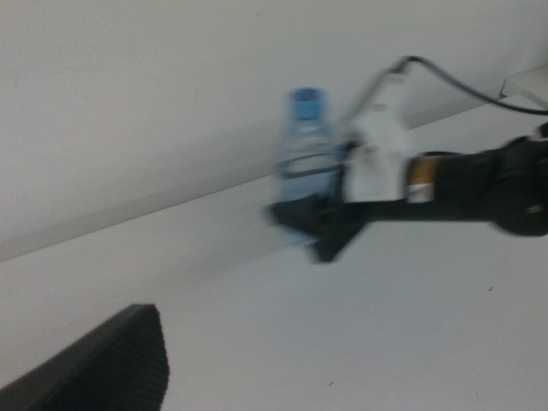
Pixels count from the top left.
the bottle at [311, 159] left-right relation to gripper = left
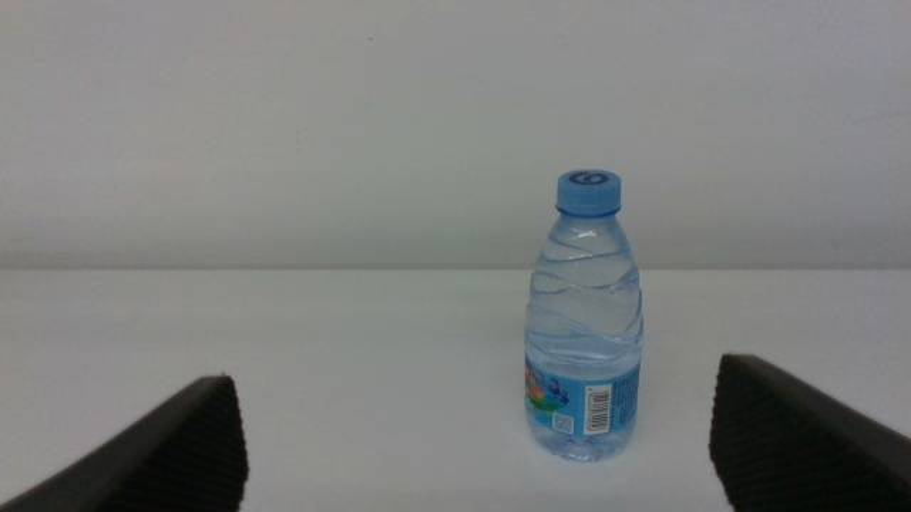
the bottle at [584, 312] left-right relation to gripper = right
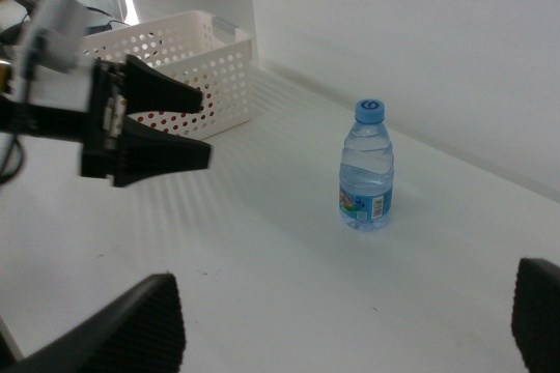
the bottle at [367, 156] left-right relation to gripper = right
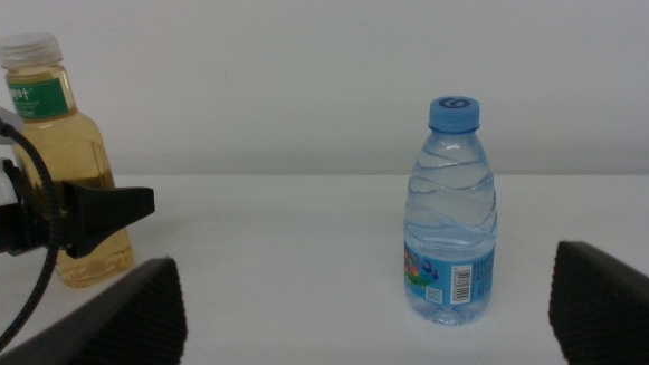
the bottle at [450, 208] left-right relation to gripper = right
